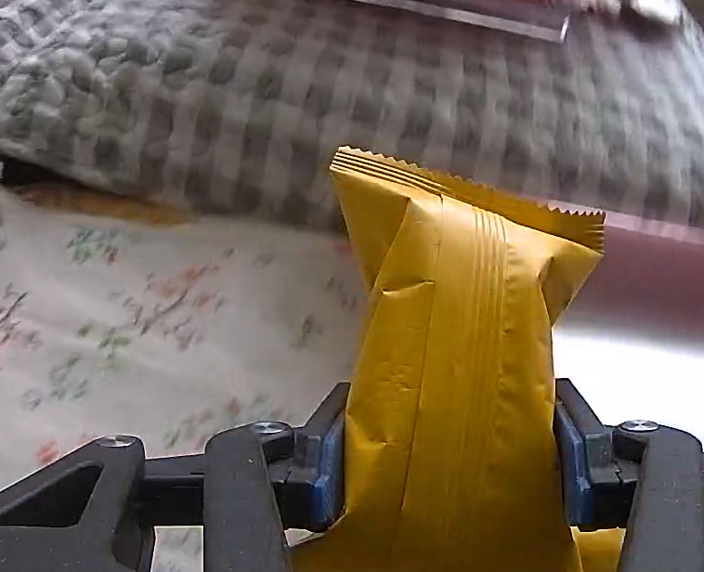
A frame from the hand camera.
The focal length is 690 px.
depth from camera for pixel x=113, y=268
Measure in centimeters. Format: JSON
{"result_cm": 35.9}
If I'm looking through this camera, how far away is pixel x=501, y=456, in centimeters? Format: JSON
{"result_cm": 11.5}
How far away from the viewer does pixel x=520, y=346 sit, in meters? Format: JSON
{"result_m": 0.119}
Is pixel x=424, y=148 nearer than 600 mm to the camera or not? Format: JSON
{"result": true}
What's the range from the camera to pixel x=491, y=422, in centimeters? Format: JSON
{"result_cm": 11.6}
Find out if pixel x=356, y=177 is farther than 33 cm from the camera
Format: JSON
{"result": false}
